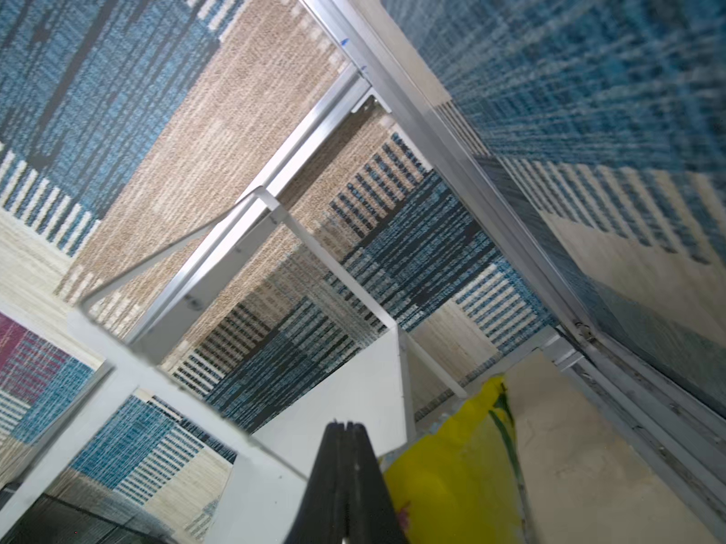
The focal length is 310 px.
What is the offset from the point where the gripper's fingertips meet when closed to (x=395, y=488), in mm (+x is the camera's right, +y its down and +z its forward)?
(15, 15, 5)

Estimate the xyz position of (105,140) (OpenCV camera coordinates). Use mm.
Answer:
(-304, -144, 341)

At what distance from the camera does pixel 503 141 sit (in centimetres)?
23.8

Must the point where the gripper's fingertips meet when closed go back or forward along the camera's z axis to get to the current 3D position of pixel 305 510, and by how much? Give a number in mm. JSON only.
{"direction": "back", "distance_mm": 33}

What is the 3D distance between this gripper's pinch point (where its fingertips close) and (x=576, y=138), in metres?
0.175

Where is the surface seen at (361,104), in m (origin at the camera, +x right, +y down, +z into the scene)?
(-0.002, -0.163, 0.319)

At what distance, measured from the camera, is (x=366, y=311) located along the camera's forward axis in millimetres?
445

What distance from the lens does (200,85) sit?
33.0 centimetres

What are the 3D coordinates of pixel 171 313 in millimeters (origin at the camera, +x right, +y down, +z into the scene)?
(-88, 18, 136)

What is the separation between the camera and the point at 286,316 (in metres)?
0.446

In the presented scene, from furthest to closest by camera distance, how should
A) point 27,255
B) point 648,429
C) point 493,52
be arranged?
point 27,255 > point 648,429 > point 493,52

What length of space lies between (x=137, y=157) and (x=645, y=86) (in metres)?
0.445

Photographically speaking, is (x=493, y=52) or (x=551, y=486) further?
(x=551, y=486)

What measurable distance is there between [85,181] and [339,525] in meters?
0.472

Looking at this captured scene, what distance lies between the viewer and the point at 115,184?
0.360m

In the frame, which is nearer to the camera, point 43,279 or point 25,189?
point 25,189

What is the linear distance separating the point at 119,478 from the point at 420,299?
631 millimetres

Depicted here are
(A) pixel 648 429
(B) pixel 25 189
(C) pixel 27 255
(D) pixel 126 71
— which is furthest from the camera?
(C) pixel 27 255

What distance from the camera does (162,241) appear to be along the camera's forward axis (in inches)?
15.44

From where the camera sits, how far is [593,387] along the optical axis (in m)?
0.345

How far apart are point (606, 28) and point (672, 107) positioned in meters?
0.033

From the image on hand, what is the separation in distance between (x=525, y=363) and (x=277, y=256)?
0.352 meters

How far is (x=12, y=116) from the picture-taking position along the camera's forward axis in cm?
32.3

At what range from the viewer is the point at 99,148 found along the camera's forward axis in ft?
1.128

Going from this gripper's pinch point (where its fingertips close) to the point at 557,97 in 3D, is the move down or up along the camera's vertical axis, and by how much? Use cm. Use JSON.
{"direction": "up", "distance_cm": 12.7}

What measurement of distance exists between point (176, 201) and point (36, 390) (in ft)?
1.304

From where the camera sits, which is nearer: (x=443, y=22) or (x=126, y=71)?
(x=443, y=22)
